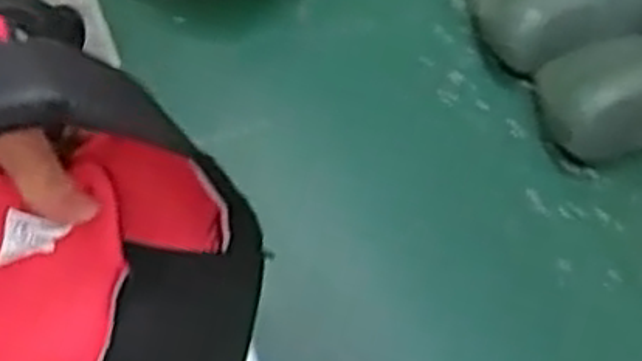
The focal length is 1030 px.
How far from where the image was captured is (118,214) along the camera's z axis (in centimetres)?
41.1

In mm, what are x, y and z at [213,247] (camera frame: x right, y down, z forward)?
(-43, 27, 409)

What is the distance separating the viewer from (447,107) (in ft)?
2.78

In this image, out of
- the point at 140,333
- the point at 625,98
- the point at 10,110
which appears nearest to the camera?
the point at 10,110

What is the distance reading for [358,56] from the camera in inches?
34.03

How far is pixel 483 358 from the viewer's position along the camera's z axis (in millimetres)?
723

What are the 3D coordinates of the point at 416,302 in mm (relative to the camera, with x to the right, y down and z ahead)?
(67, 88, 747)

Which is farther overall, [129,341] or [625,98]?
[625,98]

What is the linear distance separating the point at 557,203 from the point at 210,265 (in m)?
0.45

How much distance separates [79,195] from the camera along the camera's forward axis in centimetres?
40.6

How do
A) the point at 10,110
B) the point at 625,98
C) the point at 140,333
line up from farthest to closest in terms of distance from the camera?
the point at 625,98 → the point at 140,333 → the point at 10,110

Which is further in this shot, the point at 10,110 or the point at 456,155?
the point at 456,155

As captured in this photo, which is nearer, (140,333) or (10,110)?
(10,110)

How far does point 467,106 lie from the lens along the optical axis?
0.85m

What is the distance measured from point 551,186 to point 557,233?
0.04 meters

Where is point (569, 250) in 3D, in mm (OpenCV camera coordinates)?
(178, 52, 777)

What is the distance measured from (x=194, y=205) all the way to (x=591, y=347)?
0.41 metres

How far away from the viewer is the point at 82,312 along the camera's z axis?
1.358 feet

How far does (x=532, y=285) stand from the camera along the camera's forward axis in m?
0.76

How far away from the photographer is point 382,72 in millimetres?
859

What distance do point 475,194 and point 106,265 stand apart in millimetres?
437

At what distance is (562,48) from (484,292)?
0.702 feet

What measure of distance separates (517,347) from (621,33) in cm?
28.3
